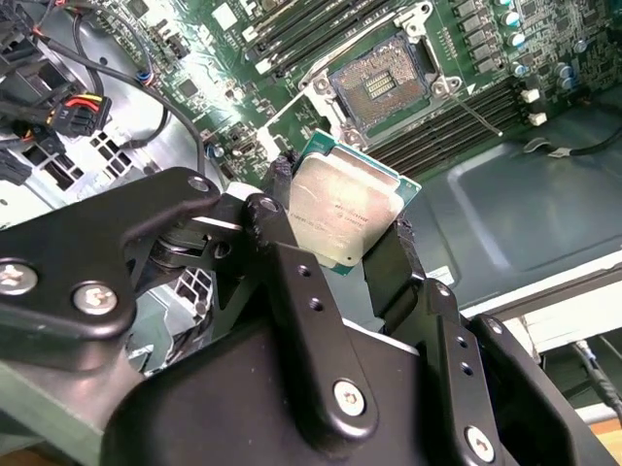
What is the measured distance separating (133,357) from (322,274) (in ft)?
0.799

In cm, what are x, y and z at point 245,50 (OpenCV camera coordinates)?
(-4.5, -12.5, 26.6)

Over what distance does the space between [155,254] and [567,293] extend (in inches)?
7.68

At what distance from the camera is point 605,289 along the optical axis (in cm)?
18.9

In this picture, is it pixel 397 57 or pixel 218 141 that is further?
pixel 218 141

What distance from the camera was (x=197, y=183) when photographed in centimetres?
10.5

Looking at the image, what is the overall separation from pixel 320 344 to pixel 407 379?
0.027 meters

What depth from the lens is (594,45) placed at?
0.858ft

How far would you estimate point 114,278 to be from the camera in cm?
6.6

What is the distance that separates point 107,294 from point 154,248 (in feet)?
0.133

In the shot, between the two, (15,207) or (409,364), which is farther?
(15,207)

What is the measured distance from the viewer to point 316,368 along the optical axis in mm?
64

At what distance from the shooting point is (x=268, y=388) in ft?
0.214

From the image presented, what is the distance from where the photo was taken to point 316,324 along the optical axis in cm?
7.4

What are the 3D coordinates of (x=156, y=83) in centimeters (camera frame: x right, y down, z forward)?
(-11.3, -11.0, 28.2)

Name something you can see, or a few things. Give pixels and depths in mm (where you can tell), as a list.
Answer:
- thin wire lever [473,113]
- chip [344,209]: 145 mm
- socket [378,82]: 277 mm

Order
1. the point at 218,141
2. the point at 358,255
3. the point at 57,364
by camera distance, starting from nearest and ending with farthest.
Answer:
the point at 57,364 → the point at 358,255 → the point at 218,141

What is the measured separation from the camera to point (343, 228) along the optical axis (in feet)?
0.493
